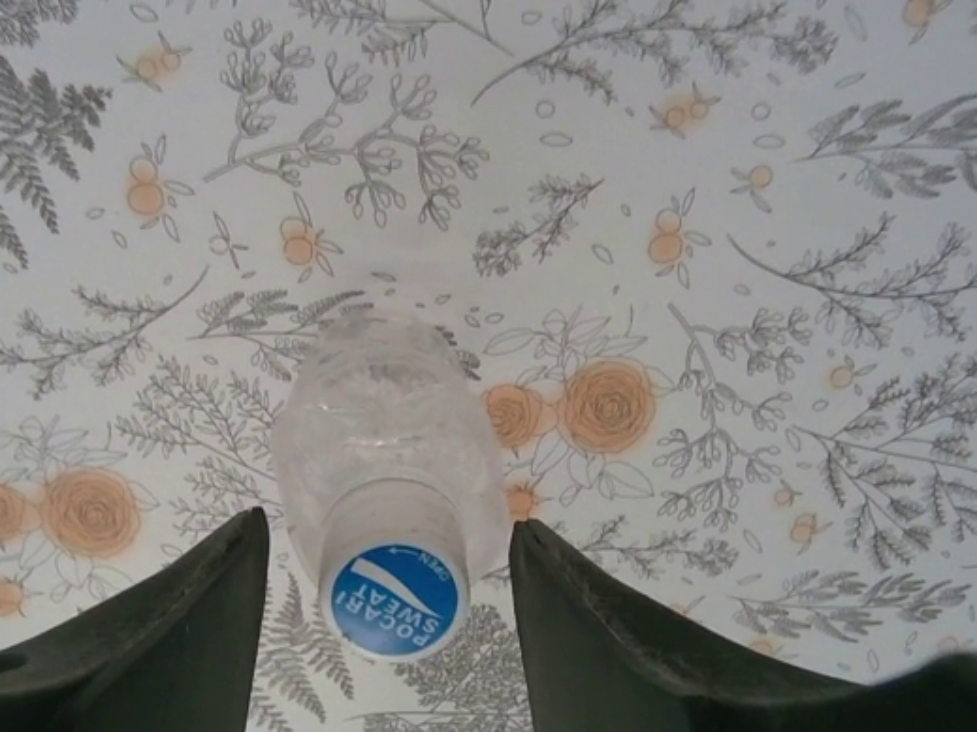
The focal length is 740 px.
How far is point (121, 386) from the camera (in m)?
0.289
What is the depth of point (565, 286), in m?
0.285
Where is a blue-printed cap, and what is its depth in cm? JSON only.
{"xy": [396, 597], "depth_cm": 14.0}
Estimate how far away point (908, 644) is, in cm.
34.0
